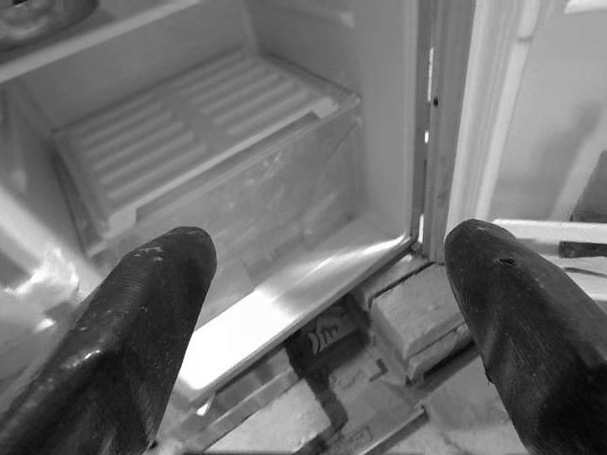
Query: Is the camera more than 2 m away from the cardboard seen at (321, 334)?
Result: no
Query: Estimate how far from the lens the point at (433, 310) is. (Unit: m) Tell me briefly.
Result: About 0.598 m from the camera.
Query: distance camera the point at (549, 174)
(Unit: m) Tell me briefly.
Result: 0.419 m from the camera.
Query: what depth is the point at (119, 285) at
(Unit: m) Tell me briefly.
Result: Close to 0.066 m.
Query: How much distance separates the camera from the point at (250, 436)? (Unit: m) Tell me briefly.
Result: 0.627 m or so.
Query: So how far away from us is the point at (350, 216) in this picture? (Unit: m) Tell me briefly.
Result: About 0.665 m from the camera.
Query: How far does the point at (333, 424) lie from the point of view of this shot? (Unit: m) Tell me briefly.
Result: 0.658 m or so.
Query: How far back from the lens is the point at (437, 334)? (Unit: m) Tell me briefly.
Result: Around 0.600 m.
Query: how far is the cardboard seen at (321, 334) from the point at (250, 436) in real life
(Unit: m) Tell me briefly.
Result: Estimated: 0.235 m.
